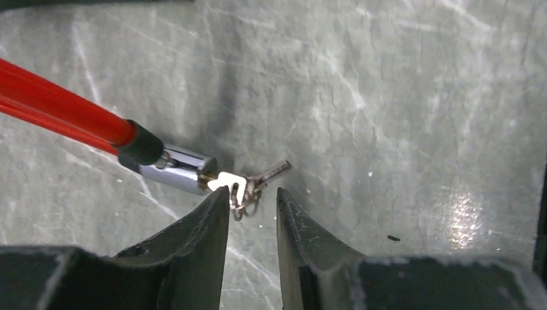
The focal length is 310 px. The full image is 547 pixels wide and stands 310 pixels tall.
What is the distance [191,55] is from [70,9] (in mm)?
116

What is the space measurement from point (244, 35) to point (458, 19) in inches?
4.85

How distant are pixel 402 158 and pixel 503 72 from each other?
67 millimetres

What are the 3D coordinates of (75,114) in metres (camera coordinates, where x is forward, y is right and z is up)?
(0.127, -0.083, 0.017)

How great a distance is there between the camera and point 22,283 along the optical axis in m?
0.031

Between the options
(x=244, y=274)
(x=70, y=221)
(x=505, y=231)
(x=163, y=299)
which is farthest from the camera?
(x=70, y=221)

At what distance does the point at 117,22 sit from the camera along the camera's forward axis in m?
0.225

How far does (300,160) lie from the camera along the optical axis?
0.186m

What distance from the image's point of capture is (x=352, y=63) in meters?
0.182

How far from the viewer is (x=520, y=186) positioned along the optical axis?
158 mm

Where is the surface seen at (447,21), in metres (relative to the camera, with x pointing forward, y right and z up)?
(0.171, 0.095, 0.073)

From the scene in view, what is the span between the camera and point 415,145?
0.562 feet

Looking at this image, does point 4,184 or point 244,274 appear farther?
point 4,184

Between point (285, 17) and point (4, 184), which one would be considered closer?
point (285, 17)

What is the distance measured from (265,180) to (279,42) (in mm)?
86

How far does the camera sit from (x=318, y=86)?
0.186 m

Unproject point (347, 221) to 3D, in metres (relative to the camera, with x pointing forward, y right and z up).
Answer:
(0.177, 0.041, -0.037)

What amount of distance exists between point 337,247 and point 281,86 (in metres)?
0.131

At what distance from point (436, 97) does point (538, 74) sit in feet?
0.158

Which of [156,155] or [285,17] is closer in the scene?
[156,155]

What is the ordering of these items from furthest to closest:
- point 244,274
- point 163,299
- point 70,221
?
point 70,221 > point 244,274 > point 163,299

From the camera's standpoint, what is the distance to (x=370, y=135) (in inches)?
6.97

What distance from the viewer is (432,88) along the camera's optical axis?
0.171m
